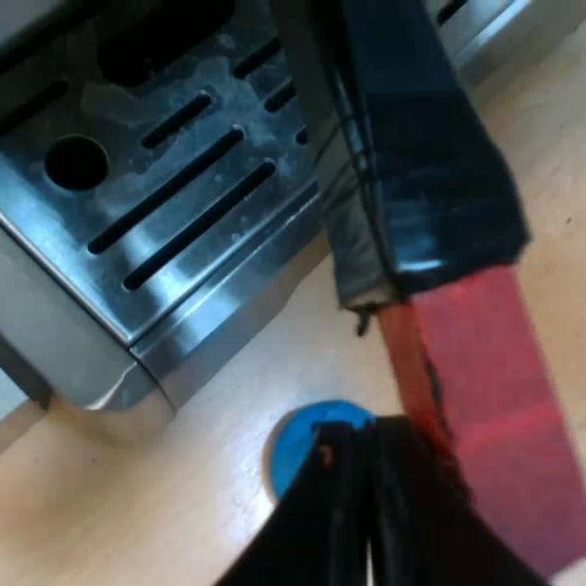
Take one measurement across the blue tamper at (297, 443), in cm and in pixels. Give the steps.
Real span: about 4.3 cm
Endpoints: (264, 472), (348, 401)
Span in the image = sqrt((348 - 264)^2 + (472 - 401)^2) = 110 px
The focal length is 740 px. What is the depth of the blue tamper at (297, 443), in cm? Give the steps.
Depth = focal length * real span / span in the image = 740 * 4.3 / 110 = 28.9 cm
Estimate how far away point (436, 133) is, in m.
0.11
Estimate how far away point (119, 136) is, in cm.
24.0
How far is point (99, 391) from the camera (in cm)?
22.4
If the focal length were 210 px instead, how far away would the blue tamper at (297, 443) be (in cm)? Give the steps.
Depth = focal length * real span / span in the image = 210 * 4.3 / 110 = 8.2 cm
